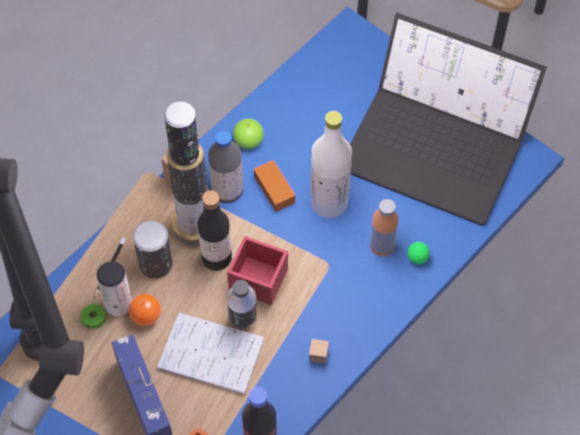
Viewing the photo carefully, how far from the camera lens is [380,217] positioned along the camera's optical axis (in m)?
2.47

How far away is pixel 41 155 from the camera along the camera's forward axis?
350.4 centimetres

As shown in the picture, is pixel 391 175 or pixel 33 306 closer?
pixel 33 306

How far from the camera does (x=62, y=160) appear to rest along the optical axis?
3.50 m

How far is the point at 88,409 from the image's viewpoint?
2419 mm

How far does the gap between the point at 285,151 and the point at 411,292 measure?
1.320ft

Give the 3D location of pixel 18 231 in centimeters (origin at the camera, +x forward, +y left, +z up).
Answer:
(205.0, 42.3, -2.2)

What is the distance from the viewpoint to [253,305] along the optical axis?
95.68 inches

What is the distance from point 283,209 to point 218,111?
3.280 feet

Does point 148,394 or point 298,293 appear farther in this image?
point 298,293

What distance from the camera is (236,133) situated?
2660 millimetres

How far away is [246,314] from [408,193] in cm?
43.7

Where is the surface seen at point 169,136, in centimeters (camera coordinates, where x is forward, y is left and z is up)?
(227.4, 20.8, 14.0)

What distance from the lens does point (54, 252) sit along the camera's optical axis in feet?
11.02

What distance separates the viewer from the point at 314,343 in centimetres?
245.1

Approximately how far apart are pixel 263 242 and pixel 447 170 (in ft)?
1.39

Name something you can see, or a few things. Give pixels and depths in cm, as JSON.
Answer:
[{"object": "block", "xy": [275, 186], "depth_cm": 261.7}, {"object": "book", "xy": [211, 353], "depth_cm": 246.3}]
